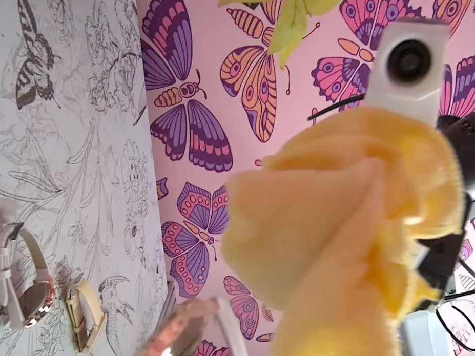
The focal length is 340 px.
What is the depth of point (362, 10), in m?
0.629
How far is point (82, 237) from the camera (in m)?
0.363
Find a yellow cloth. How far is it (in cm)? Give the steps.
Position in the image: (359, 188)
Opposite edges: (256, 294), (460, 225)
Size in pixels = √((460 − 256)² + (294 − 225)²) = 215 px
True size ≈ 8.3 cm
Distance = focal length × true size ÷ size in pixels = 340 × 8.3 ÷ 215 = 13.1 cm
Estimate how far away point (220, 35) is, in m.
0.640
